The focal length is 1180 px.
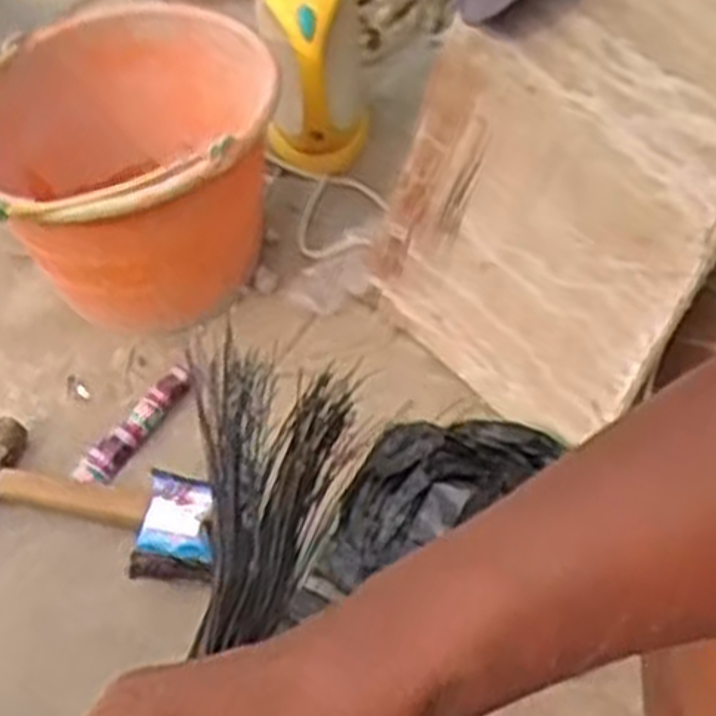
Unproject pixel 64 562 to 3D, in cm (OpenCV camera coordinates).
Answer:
(-25.3, 17.7, 102.2)

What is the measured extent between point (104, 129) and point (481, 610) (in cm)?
114.7

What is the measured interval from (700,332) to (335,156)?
49.8 cm

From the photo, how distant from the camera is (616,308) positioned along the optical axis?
0.966 metres

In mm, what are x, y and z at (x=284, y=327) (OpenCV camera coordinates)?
(-75, -31, 1208)

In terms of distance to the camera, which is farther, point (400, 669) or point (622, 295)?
point (622, 295)

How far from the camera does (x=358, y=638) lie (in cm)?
29.7

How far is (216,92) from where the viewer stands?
1.259 meters

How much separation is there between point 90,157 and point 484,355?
56.0 centimetres

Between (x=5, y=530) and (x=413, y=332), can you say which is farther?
(x=413, y=332)

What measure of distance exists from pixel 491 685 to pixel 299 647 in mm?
50

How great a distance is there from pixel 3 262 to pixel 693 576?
1119 mm

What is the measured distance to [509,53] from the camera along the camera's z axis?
39.85 inches

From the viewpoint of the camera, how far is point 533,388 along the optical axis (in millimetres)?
1049

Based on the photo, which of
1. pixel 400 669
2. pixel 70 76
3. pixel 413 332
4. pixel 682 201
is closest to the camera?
pixel 400 669

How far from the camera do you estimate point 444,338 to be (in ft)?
3.732

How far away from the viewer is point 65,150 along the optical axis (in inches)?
54.09

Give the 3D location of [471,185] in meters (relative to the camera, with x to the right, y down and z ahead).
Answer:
(0.103, -0.157, 1.074)

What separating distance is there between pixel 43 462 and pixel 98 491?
0.390 feet

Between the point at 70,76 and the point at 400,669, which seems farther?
the point at 70,76

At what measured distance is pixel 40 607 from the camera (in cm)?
99.2

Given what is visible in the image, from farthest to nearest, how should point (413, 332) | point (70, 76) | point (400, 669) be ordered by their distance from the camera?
point (70, 76) → point (413, 332) → point (400, 669)

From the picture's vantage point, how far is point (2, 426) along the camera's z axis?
109.4cm
